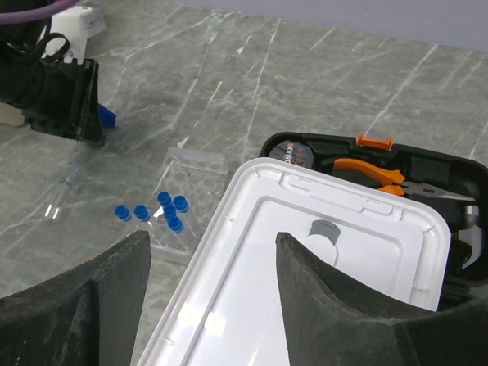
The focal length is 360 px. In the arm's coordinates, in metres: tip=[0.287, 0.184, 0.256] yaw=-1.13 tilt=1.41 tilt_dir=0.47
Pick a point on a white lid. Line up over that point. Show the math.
White lid: at (214, 351)
Where the gripper would land: (257, 330)
Offset right in the image ≈ -0.039 m
Offset up in the image ≈ -0.018 m
Image right, in the arm's axes = (cos(yaw), sin(yaw)) = (cos(-1.13), sin(-1.13)) = (0.427, -0.904)
Image up, in the arm's axes = (-sin(yaw), cos(yaw)) = (0.904, 0.427)
Move = offset right · image right + offset up · image up = -0.039 · (0.427, -0.904) + (-0.018) · (0.904, 0.427) = (-0.033, 0.028) m
New position = tip + move = (0.287, 0.184) + (-0.033, 0.028) = (0.254, 0.212) m
Length of the move = √((-0.033)² + 0.028²) = 0.043 m
Already lined up (within 0.02 m)? 0.043 ≥ 0.02, so no
